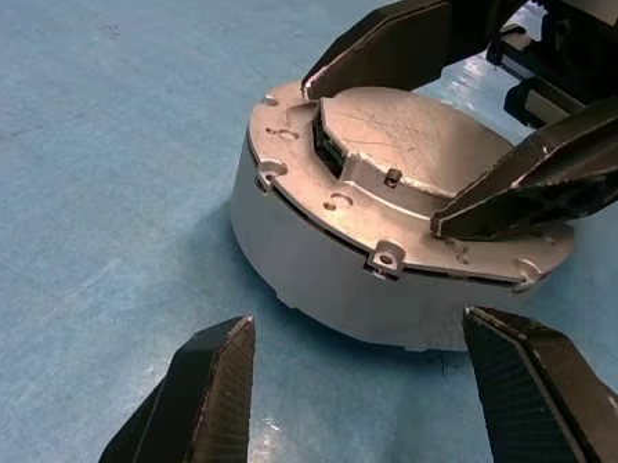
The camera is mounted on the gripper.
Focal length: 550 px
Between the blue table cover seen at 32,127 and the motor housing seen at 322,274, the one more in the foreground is the motor housing.
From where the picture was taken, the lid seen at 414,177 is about 5.0 inches away.
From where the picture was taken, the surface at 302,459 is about 4.7 inches away.
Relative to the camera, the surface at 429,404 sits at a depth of 5.6 inches.
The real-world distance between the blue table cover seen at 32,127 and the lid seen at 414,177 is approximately 4.7 inches.
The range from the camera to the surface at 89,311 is 5.1 inches.
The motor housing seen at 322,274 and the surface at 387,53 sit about 2.8 inches from each other.
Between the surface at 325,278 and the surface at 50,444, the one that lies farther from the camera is the surface at 325,278.
